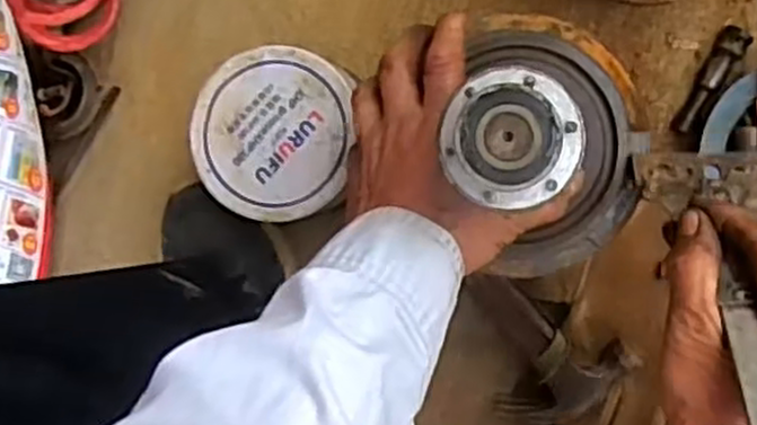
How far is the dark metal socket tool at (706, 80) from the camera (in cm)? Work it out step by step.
Edge pixels: (740, 26), (682, 136)
True size across the view ≈ 9.2 cm
Apparent size = √((740 − 682)² + (136 − 26)²) = 124 px
Focal length ≈ 860 px
Distance from the camera = focal length × true size ÷ apparent size = 860 × 9.2 ÷ 124 = 63.8 cm
